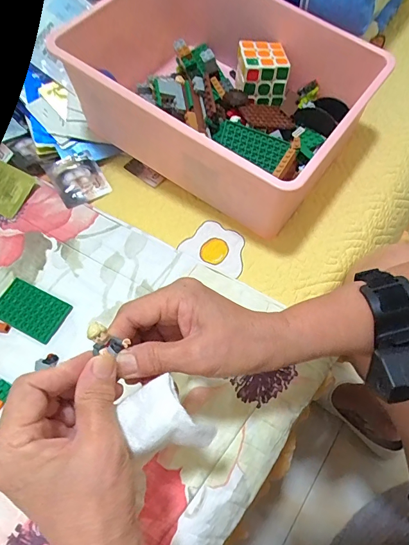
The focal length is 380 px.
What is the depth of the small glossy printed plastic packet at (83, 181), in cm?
47.7
